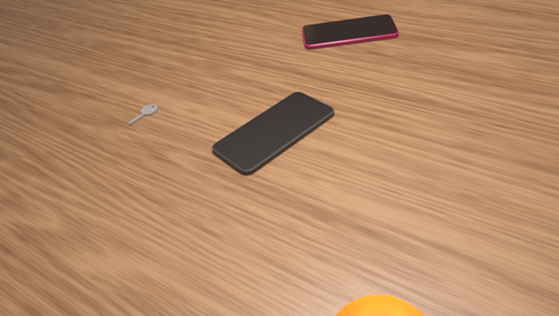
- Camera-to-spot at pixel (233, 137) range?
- approx. 586 mm
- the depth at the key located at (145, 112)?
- approx. 659 mm
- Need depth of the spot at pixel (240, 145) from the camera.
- approx. 572 mm
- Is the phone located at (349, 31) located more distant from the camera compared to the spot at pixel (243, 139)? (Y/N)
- Y
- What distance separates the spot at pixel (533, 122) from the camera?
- approx. 549 mm
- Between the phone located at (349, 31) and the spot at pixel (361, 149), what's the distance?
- approx. 273 mm
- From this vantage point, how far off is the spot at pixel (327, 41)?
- approx. 734 mm
